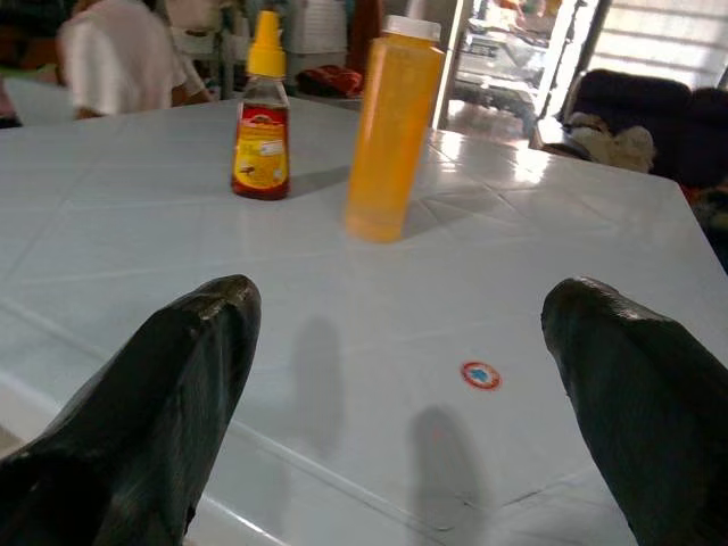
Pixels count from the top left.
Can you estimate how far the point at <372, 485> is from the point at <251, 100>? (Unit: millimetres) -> about 338 millimeters
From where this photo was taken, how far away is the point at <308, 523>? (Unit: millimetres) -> about 170 millimeters
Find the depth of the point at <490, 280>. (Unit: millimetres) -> about 362 millimeters
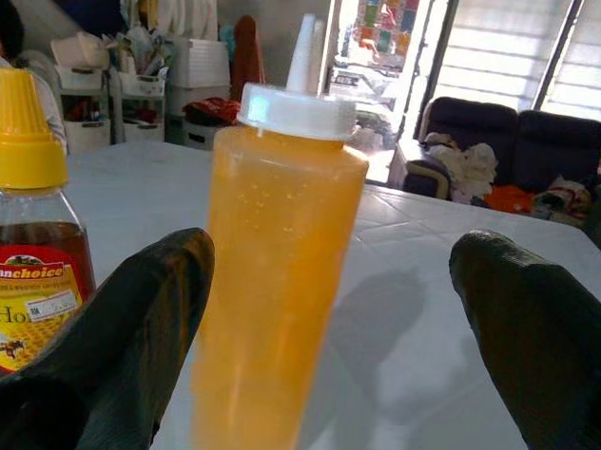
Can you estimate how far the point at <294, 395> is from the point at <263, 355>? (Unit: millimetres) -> about 32 millimeters
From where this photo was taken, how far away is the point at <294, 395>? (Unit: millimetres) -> about 166 millimeters
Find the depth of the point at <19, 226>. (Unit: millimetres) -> about 182 millimeters
